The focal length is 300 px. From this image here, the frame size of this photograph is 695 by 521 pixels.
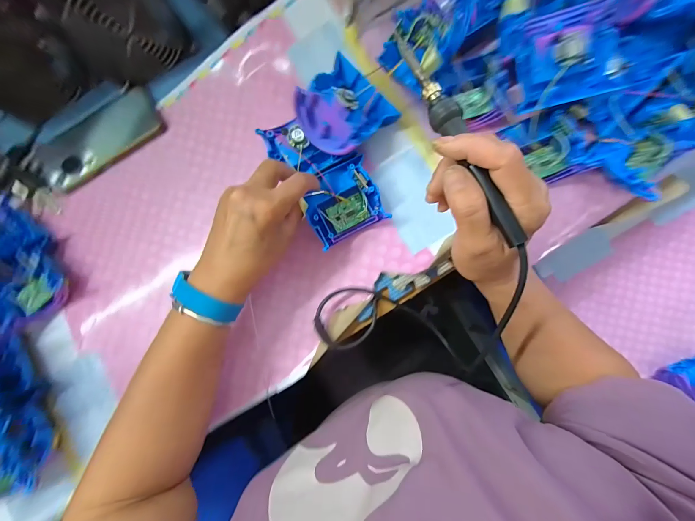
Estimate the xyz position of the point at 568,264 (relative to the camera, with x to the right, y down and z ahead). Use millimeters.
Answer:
(380, 6, 523)

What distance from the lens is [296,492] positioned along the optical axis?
25.9cm

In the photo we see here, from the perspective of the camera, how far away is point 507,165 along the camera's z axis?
0.19 m

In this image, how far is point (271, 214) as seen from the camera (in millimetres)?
264

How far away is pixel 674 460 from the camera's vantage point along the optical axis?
17.2 cm

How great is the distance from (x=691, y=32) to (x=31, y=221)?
771mm

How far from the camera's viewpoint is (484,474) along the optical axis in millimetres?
189

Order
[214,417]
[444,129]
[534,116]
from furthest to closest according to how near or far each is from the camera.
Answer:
[214,417] → [534,116] → [444,129]

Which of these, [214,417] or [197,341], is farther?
[214,417]

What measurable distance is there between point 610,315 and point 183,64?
0.75m

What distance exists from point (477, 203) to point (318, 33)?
0.32 m

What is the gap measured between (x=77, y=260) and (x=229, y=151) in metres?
0.24

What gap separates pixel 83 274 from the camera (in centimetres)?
38.9

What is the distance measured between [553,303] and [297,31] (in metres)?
0.43

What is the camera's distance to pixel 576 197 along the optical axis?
0.35m

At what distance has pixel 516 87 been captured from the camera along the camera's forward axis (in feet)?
1.03

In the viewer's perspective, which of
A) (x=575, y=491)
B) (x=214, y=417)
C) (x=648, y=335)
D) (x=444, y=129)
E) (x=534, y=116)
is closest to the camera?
(x=575, y=491)

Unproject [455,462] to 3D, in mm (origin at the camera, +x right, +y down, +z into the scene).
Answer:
(73, 136, 204)

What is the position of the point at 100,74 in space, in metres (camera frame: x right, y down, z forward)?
(-0.322, -0.243, 0.397)

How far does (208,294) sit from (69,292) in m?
0.24

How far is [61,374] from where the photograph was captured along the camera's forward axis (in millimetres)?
372

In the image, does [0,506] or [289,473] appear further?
[0,506]

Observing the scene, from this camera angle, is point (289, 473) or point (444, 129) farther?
point (289, 473)
